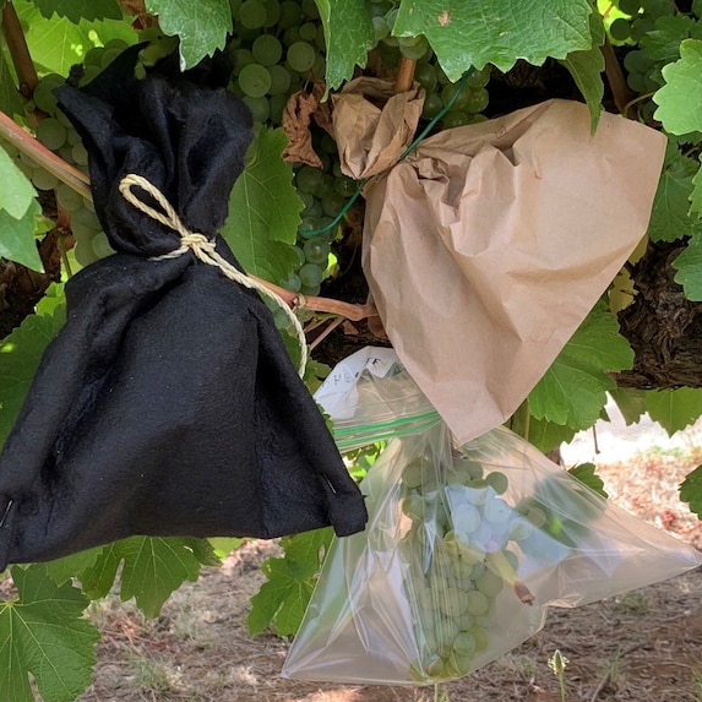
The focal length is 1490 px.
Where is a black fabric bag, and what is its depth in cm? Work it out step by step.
Pixel: (161, 359)
Opposite edges: (157, 532), (172, 76)
Size in pixels = sqrt((172 - 157)^2 + (532 - 76)^2) = 456 px
Physical size ≈ 23.4 cm
Depth = focal length * physical size / size in pixels = 1490 * 23.4 / 456 = 76.5 cm
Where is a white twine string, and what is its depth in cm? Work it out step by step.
Pixel: (203, 250)
Opposite edges: (123, 179), (306, 346)
Size in pixels = sqrt((306 - 123)^2 + (346 - 179)^2) = 248 px
Physical size ≈ 12.8 cm
Depth = focal length * physical size / size in pixels = 1490 * 12.8 / 248 = 76.9 cm
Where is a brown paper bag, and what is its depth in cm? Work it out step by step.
Pixel: (500, 245)
Opposite edges: (412, 375), (603, 115)
Size in pixels = sqrt((603 - 412)^2 + (375 - 115)^2) = 323 px
Physical size ≈ 19.9 cm
Depth = focal length * physical size / size in pixels = 1490 * 19.9 / 323 = 91.8 cm
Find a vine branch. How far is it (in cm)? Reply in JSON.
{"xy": [85, 191], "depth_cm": 79.8}
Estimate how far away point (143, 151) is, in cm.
76.9
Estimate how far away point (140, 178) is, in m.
0.751
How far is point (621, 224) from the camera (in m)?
0.915
